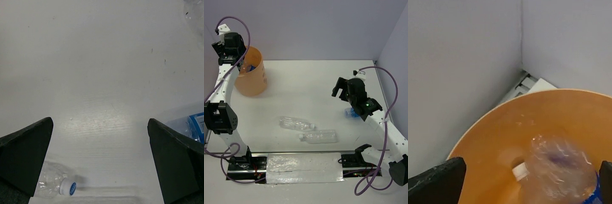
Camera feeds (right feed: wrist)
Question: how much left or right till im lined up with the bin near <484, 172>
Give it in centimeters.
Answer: Just about 6.0 centimeters to the left.

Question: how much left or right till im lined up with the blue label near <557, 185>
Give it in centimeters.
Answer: Just about 2.7 centimeters to the right.

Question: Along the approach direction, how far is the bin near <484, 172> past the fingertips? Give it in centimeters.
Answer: Close to 6.8 centimeters.

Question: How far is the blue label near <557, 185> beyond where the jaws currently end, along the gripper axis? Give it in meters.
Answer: It's 0.081 meters.

